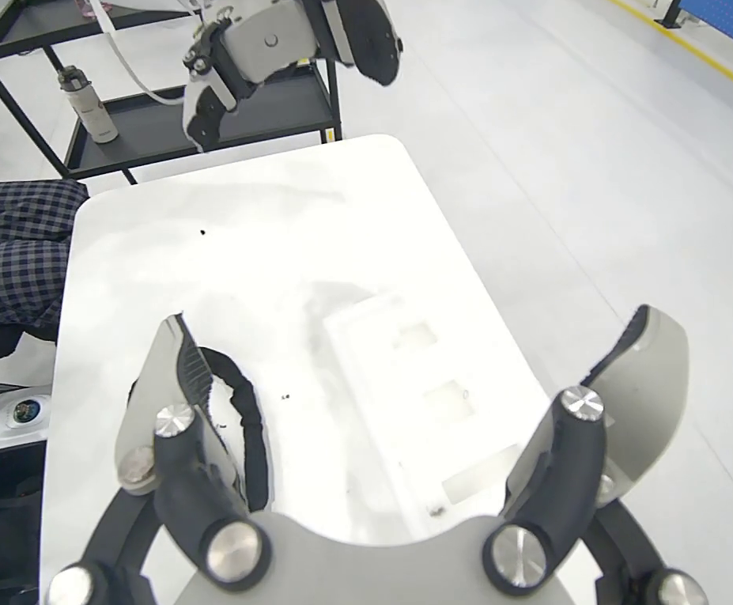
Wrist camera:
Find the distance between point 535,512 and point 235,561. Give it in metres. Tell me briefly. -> roughly 0.05 meters
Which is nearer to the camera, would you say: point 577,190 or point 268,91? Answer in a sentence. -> Point 268,91 sits closer.
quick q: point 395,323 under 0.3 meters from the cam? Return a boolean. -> false
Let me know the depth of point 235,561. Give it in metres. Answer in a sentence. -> I'd say 0.06 meters.
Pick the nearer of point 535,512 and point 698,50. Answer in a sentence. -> Point 535,512 is closer to the camera.
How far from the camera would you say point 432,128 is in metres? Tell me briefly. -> 1.75 meters.
